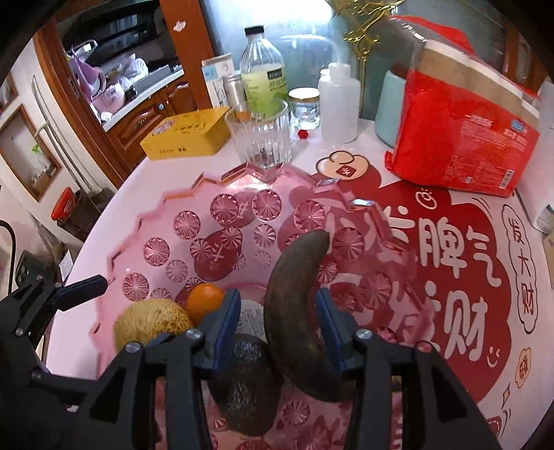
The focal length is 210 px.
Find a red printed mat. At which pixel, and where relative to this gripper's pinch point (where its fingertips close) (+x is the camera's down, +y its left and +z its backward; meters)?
(432, 259), offset (-0.012, -0.173, -0.061)

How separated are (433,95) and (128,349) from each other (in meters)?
0.310

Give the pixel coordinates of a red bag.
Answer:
(464, 138)

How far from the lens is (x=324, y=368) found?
4.40 inches

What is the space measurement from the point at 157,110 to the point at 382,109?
4.441 ft

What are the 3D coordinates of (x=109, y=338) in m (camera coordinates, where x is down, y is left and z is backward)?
(0.091, 0.154, -0.131)

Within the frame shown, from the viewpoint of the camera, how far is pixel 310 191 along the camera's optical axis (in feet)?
0.594

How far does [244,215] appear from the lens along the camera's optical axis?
0.209 meters

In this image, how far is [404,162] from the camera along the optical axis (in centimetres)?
22.9

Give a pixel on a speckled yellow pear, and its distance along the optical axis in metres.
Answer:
(149,322), 0.122 metres

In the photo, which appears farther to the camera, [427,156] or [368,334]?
[427,156]

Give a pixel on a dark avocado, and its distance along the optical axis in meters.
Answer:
(249, 387), 0.111 meters

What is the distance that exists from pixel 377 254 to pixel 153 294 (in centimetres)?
20.8

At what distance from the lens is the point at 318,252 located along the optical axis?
6.36 inches

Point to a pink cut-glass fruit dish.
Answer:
(162,221)

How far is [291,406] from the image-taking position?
124 mm

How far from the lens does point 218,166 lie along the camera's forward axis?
317 millimetres

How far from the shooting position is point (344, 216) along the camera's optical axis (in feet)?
0.548

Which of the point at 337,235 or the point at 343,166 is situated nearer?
the point at 337,235

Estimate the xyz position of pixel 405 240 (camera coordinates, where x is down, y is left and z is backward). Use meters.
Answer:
(0.003, -0.144, -0.207)

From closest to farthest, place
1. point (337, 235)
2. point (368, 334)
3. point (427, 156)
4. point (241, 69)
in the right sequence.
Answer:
point (368, 334)
point (337, 235)
point (427, 156)
point (241, 69)

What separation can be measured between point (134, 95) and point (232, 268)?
1.343 metres

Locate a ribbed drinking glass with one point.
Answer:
[259, 138]
